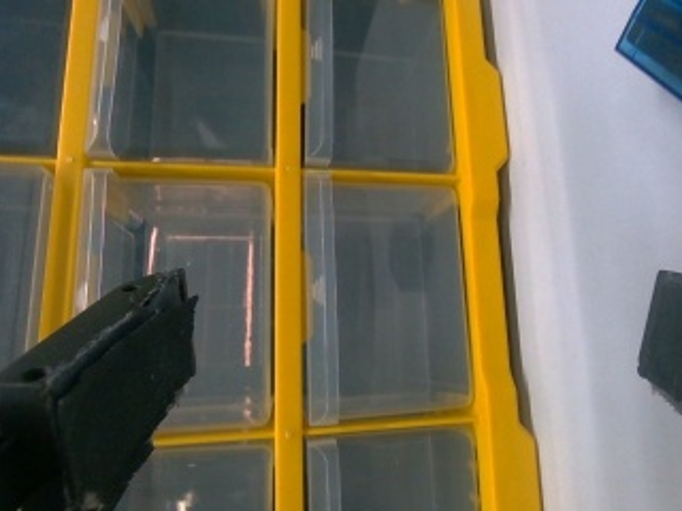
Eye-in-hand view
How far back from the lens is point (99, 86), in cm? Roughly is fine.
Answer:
22 cm.
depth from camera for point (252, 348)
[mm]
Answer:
212 mm.
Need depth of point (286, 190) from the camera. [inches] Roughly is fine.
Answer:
9 in.
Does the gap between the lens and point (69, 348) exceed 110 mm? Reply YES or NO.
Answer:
NO.
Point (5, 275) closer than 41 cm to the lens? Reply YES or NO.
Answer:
YES.
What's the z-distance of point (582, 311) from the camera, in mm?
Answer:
178 mm.
